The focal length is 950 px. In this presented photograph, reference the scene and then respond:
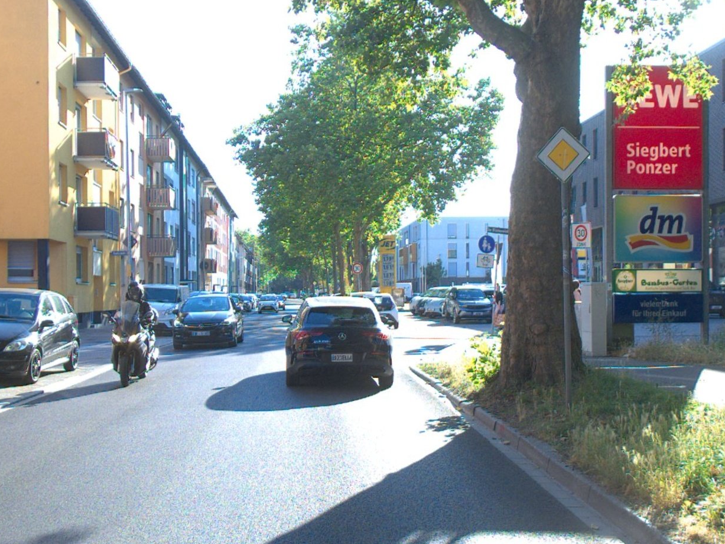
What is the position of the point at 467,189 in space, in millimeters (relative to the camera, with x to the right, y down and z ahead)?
(5891, -4432, 54097)

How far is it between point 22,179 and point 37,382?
18466 mm

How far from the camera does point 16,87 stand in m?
33.7

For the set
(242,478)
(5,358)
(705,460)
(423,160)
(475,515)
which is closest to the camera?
(475,515)

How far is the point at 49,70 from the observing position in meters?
33.8

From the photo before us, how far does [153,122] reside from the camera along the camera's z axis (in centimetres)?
5909

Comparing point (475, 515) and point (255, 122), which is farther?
point (255, 122)

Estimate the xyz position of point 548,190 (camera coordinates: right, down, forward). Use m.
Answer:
(2.37, -0.99, 12.22)

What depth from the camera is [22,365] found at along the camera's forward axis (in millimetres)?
16663

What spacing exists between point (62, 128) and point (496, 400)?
90.5 feet

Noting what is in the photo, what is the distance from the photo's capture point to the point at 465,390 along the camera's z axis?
14209 millimetres

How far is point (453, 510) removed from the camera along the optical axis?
6729 millimetres

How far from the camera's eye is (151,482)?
7.70 m

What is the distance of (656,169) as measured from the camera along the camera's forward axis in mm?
21203

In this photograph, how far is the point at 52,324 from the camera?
57.9 ft

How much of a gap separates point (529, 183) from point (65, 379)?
10116 mm

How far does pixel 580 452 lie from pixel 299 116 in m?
43.1

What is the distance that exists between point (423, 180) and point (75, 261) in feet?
66.5

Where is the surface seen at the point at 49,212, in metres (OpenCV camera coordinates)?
(-11.11, -2.00, 33.66)

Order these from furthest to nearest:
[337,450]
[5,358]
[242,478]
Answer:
[5,358] > [337,450] > [242,478]

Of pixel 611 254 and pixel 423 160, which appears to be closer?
pixel 611 254

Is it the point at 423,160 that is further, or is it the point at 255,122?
the point at 255,122

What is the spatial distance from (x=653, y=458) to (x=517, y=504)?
1.03 meters
